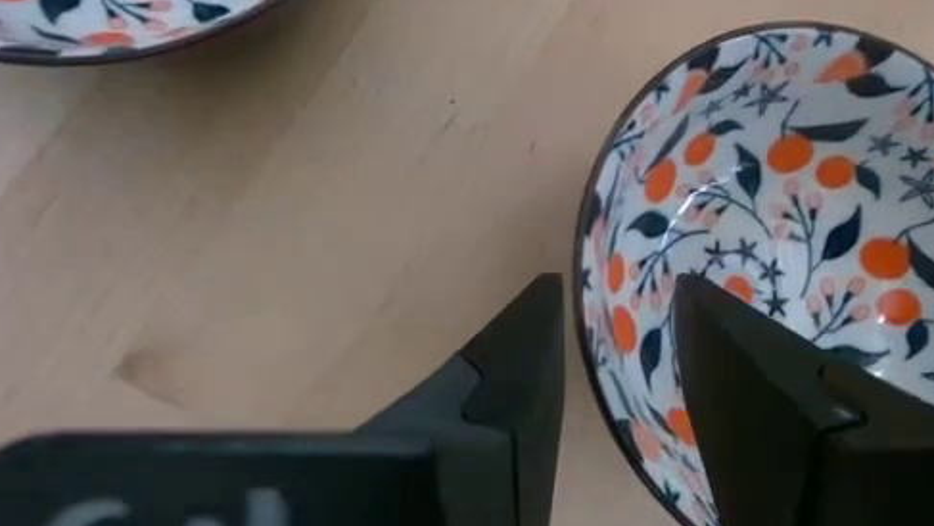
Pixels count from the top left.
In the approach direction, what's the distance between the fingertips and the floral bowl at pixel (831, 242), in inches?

Roughly 3.0 in.

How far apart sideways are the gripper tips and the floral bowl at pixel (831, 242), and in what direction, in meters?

Looks like 0.073 m to the right.

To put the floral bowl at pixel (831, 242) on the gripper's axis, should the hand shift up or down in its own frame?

It's down.

